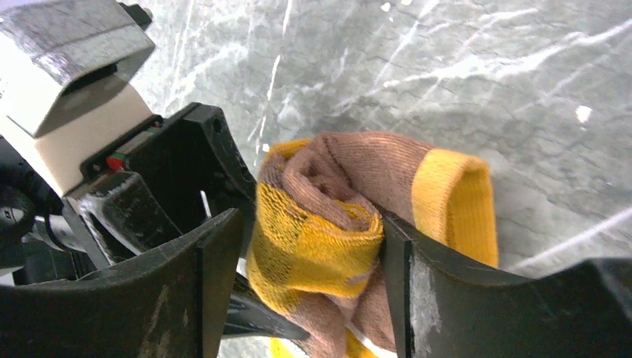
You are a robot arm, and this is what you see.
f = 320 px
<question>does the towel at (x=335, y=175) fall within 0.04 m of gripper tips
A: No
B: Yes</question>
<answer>B: Yes</answer>
